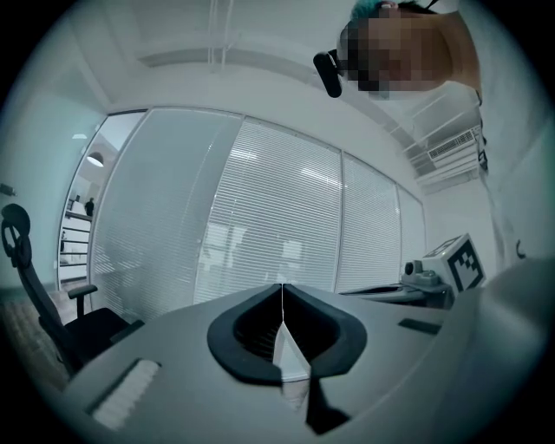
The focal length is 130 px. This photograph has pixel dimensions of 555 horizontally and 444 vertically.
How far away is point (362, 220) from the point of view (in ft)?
3.763

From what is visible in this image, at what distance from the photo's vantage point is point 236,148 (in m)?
0.959

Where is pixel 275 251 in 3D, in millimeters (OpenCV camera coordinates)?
(-32, 215, 903)

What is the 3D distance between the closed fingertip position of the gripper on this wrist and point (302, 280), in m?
0.905

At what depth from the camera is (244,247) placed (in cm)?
85.7

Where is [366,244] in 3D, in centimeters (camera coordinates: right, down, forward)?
(83.0, 21.9, 111.6)

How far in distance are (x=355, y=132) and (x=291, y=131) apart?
0.931 m

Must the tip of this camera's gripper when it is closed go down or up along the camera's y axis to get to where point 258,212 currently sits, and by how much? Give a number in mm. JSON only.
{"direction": "up", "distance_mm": 120}

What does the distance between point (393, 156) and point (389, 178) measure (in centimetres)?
55.1

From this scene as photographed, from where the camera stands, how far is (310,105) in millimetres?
1235

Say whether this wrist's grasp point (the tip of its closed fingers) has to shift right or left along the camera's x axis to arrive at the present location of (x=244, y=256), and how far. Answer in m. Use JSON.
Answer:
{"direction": "left", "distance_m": 0.242}

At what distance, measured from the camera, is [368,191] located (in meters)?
1.240

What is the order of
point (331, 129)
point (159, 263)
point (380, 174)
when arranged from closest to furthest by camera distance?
point (159, 263), point (331, 129), point (380, 174)

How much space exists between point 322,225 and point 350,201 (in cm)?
40.6

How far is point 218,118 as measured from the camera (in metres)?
0.958

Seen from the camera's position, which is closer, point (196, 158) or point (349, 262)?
point (196, 158)

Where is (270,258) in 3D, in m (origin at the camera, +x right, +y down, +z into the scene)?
(-0.067, 0.261, 0.885)

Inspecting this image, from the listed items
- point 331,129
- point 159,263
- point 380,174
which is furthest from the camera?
point 380,174

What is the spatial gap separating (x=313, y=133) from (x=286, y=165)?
0.519m

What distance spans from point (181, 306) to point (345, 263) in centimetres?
129.6

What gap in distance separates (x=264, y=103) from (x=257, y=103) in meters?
0.082

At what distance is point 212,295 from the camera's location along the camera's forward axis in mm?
751

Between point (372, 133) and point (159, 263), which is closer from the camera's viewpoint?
point (159, 263)

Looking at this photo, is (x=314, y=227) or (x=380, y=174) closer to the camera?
(x=314, y=227)

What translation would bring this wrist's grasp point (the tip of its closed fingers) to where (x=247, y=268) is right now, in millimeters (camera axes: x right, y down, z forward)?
(-225, 264, 728)

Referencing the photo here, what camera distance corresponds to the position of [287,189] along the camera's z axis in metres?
1.006

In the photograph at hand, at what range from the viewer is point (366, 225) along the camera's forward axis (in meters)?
1.151
